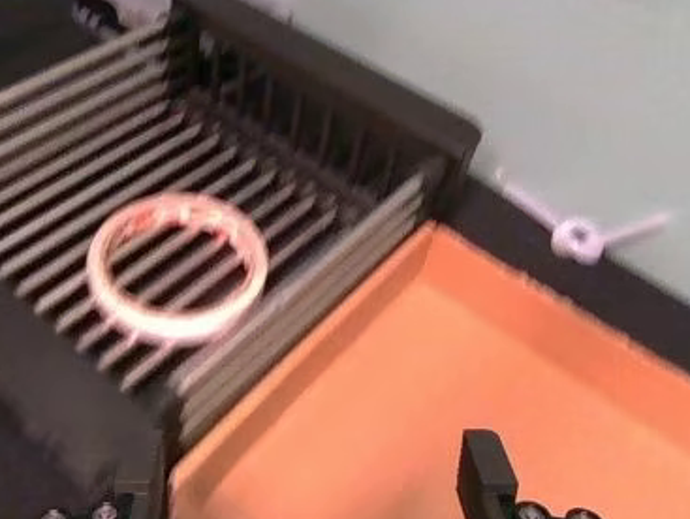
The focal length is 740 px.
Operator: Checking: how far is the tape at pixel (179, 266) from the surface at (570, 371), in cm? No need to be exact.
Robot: 22
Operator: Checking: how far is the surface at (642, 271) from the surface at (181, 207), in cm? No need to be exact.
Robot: 28
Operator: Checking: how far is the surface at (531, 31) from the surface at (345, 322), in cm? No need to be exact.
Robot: 21
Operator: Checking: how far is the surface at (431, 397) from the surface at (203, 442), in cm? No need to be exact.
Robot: 13
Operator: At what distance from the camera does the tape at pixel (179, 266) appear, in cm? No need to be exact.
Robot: 40
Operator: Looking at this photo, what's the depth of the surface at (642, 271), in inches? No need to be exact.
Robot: 18
